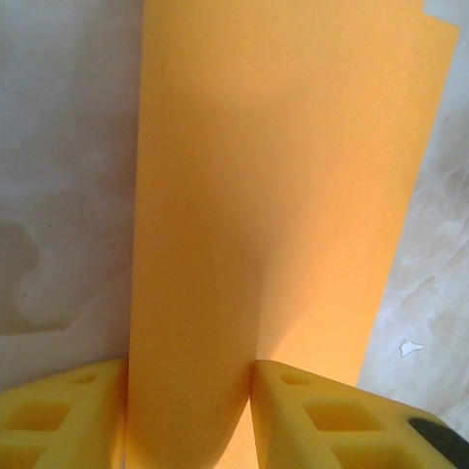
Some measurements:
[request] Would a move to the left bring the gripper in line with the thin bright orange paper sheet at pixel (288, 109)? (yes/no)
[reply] No
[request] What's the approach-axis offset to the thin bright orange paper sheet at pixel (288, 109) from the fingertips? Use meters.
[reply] About 0.019 meters.
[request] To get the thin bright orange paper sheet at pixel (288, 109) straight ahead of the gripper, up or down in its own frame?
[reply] Up.
